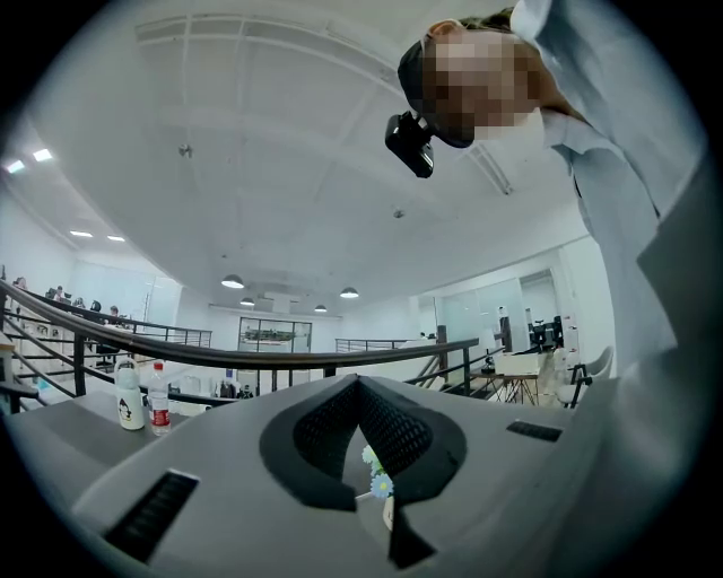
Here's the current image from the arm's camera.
1. What's the camera's distance to pixel (404,301)? Use a full sentence.
The depth of pixel (404,301) is 4.90 metres.
2. camera to pixel (217,394) longer than camera to pixel (435,140)?
Yes.
3. Of pixel (260,388) and pixel (305,256), which lies nearer to the camera? Use a full sentence.
In the comparison between pixel (260,388) and pixel (305,256), the closer to the camera is pixel (305,256).
4. How much extra distance from the camera does pixel (311,333) have compared with pixel (465,164)? Use a full sentence.
The depth of pixel (311,333) exceeds that of pixel (465,164) by 4.76 metres.
5. Any idea how far pixel (217,394) is from pixel (305,256)? Use a full sentence.
Pixel (217,394) and pixel (305,256) are 6.93 metres apart.
6. Based on this photo, what's the distance between pixel (435,140) and pixel (404,301)? Use a full sentence.
The actual distance between pixel (435,140) and pixel (404,301) is close to 3.94 metres.
